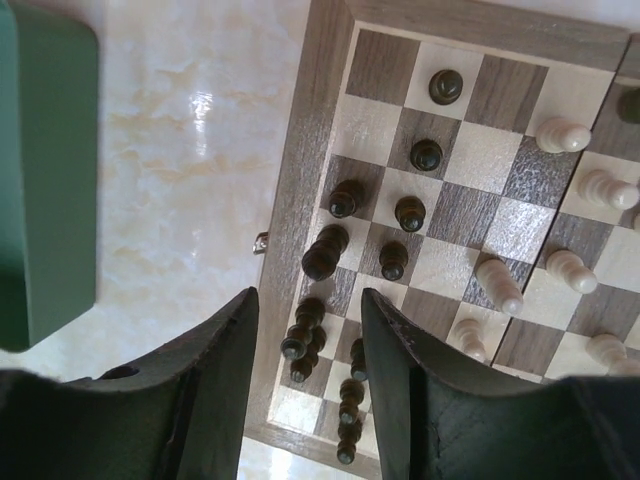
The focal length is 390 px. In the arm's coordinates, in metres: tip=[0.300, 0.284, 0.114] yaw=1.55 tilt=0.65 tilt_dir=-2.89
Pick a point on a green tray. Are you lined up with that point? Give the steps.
Green tray: at (47, 50)
Spot straight below the gripper: (322, 274)
Error right in the picture ≈ -0.154 m
Error up in the picture ≈ 0.103 m
Picture right, in the arm's axes = (cos(yaw), sin(yaw)) = (cos(1.55), sin(1.55)) = (0.021, 1.000)
Picture up, in the arm's axes = (-sin(yaw), cos(yaw)) = (-1.000, 0.021)
Move = error right * picture right + error up * picture up = -0.154 * (0.021, 1.000) + 0.103 * (-1.000, 0.021) = (-0.106, -0.152) m
New position = tip + move = (0.300, 0.284) + (-0.106, -0.152) = (0.194, 0.132) m
Distance to move = sqrt((-0.106)^2 + (-0.152)^2) = 0.185 m
Lined up (within 0.02 m)? 0.185 >= 0.02, so no
